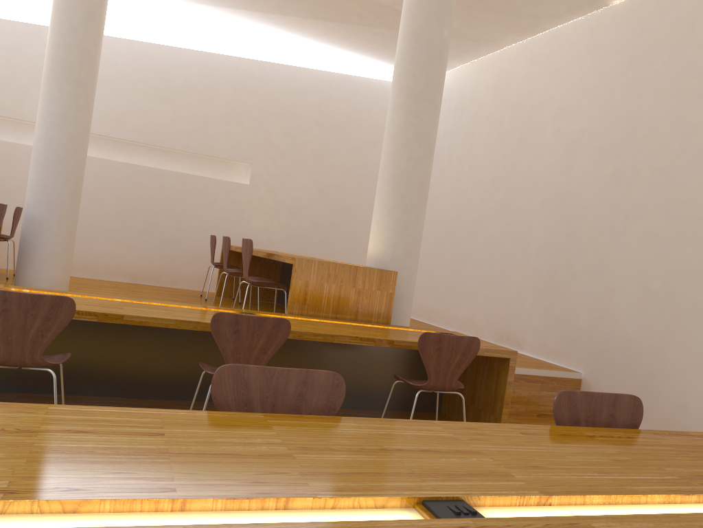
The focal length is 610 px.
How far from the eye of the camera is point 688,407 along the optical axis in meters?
4.04

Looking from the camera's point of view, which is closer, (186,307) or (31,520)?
(31,520)

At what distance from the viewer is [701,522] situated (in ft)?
4.04

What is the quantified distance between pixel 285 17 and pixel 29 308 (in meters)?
5.18

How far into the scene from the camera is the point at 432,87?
15.8 feet

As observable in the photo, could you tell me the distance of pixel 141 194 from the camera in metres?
7.14

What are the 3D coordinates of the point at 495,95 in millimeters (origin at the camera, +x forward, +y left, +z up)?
(6726, -1589, 1855)

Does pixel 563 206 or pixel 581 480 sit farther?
pixel 563 206

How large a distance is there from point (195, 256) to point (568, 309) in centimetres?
437

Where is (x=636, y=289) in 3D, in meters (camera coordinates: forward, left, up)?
(4.57, -2.14, -0.19)

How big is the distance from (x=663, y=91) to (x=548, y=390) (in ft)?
8.00

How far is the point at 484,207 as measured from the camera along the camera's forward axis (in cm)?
664

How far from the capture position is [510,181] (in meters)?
6.25

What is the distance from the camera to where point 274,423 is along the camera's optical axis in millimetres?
1487

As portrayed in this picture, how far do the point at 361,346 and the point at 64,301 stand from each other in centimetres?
210

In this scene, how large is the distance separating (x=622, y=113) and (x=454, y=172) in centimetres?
261

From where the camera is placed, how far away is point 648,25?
15.7 ft

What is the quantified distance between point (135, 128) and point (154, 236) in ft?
4.15

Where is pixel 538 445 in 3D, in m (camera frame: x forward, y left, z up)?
(1.63, -0.50, -0.49)

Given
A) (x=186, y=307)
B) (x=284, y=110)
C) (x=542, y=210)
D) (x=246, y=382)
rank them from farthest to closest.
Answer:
(x=284, y=110), (x=542, y=210), (x=186, y=307), (x=246, y=382)

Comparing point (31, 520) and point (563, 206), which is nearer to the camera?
point (31, 520)

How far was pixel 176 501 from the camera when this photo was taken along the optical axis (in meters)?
0.99

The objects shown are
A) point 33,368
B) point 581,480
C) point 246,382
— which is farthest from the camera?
point 33,368
